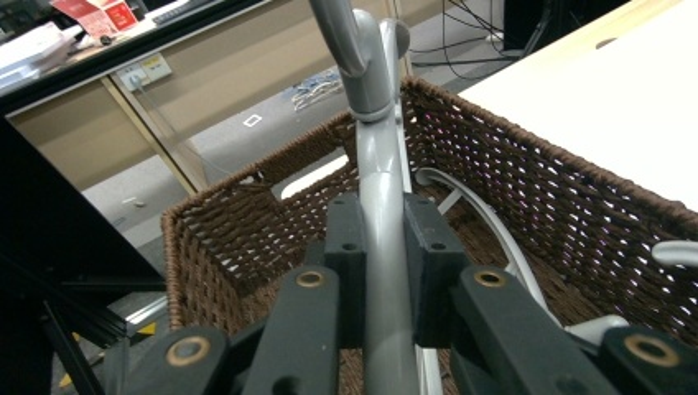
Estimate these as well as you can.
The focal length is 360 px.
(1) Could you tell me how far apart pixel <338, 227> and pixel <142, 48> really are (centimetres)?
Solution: ~107.1 centimetres
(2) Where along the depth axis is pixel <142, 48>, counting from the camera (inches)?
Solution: ~36.4 inches
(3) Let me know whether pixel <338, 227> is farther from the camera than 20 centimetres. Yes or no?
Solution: no
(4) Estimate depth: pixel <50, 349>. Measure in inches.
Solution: ~37.8 inches
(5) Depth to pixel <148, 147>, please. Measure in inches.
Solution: ~57.8 inches
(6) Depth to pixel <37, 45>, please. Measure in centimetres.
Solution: ~126.3 centimetres
